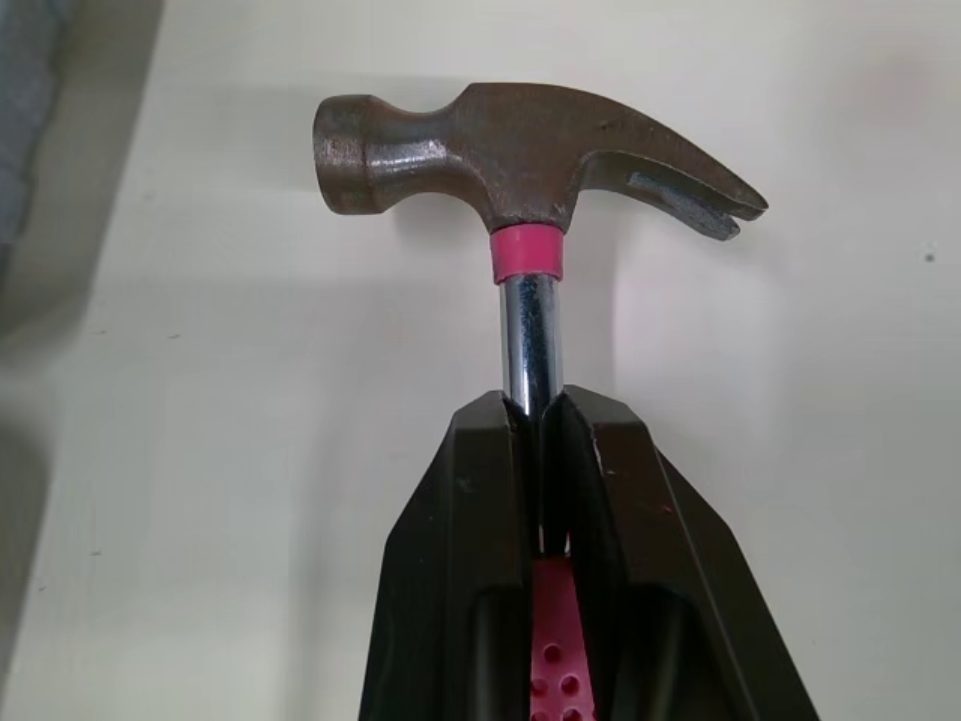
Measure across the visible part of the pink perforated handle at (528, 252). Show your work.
Actual size ≈ 1.2 cm
Edges: (493, 255), (562, 250)
Size in pixels = sqrt((562 - 493)^2 + (255 - 250)^2) = 69 px
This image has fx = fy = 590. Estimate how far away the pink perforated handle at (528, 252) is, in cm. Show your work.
Distance from the camera = focal length * actual size / size in pixels = 590 * 1.2 / 69 = 10.3 cm
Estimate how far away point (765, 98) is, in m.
0.129
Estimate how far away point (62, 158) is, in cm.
12.0
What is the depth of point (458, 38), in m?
0.131
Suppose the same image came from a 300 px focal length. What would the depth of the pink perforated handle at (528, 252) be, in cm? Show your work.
Distance from the camera = focal length * actual size / size in pixels = 300 * 1.2 / 69 = 5.2 cm
